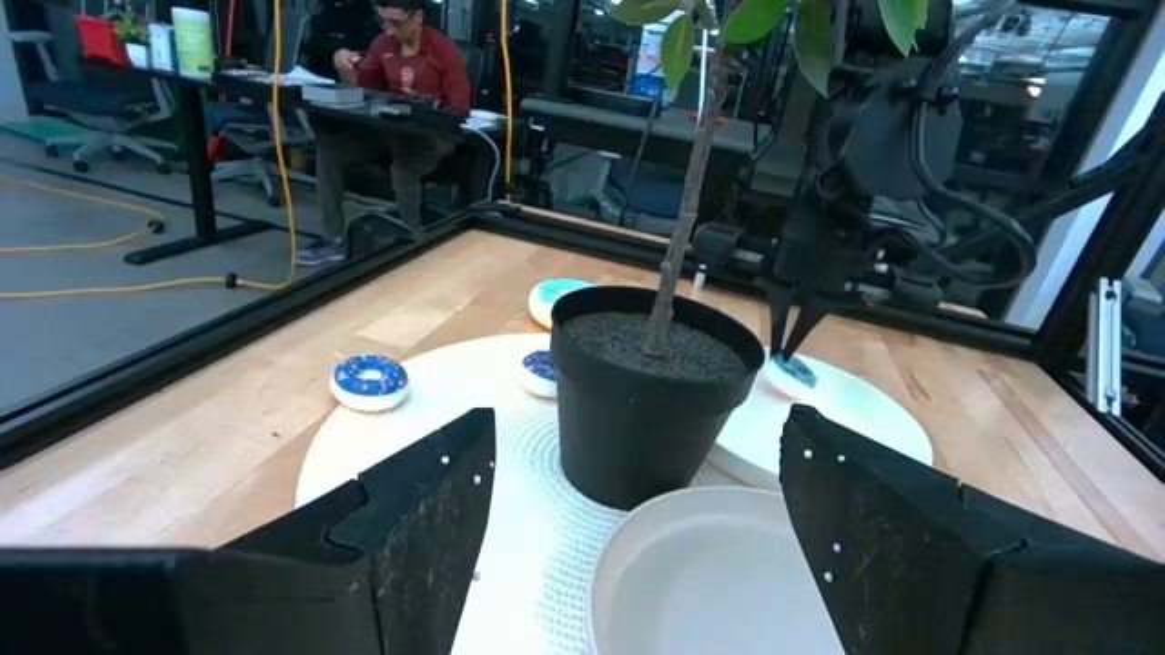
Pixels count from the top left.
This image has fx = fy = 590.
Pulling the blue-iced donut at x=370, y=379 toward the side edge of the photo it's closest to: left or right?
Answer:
Left.
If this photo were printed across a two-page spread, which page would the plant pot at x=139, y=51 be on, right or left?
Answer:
Left.
